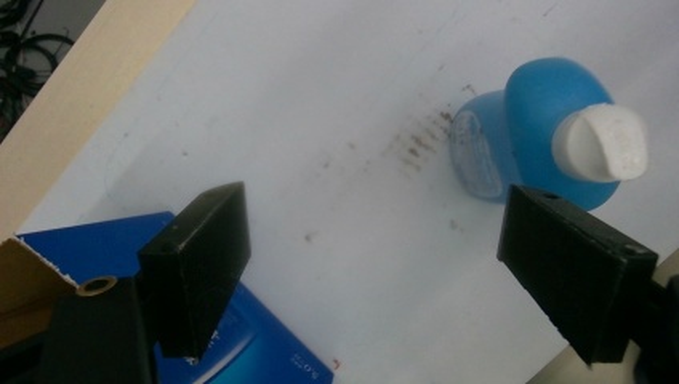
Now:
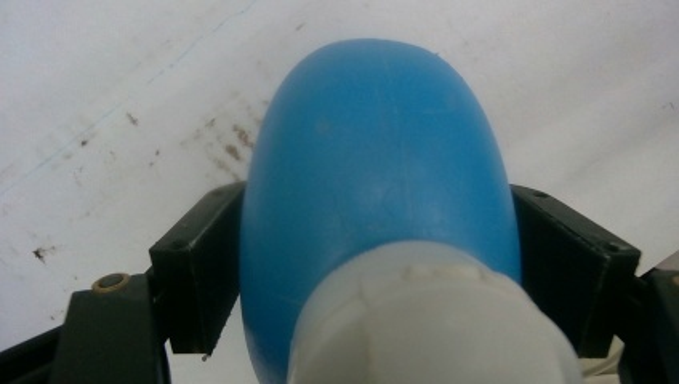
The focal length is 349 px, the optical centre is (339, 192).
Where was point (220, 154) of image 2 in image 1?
[405, 155]
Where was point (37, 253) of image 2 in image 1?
[307, 238]
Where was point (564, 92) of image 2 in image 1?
[638, 58]
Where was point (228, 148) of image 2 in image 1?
[410, 150]
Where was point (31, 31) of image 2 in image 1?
[293, 110]
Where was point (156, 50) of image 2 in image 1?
[359, 102]
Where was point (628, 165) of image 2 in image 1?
out of view
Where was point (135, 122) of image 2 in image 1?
[353, 147]
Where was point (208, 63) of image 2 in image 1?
[390, 102]
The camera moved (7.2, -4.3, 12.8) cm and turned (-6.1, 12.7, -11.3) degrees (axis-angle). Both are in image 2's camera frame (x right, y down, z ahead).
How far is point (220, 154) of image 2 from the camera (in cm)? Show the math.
Same point in image 1: (405, 155)
Lens distortion: small
With the camera's turn undone = (405, 155) rotated by (6.1, -12.7, 11.3) degrees = (337, 124)
Parallax in x = 337 − 220 = 117 px
Pixels from centre = 337 − 339 = -2 px
Depth = (focal length × move right − pixels from centre × move ahead) ÷ parallax = (349 × 7.2 − (-2) × 12.8) ÷ 117 = (2512.8 − (-25.6)) ÷ 117 = 2538.4 ÷ 117 = 21.7 cm
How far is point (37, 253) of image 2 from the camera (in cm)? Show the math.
Same point in image 1: (307, 238)
Lens distortion: small
With the camera's turn undone = (307, 238) rotated by (6.1, -12.7, 11.3) degrees = (222, 187)
Parallax in x = 222 − 37 = 185 px
Pixels from centre = 222 − 339 = -117 px
Depth = (focal length × move right − pixels from centre × move ahead) ÷ parallax = (349 × 7.2 − (-117) × 12.8) ÷ 185 = (2512.8 − (-1497.6)) ÷ 185 = 4010.4 ÷ 185 = 21.7 cm
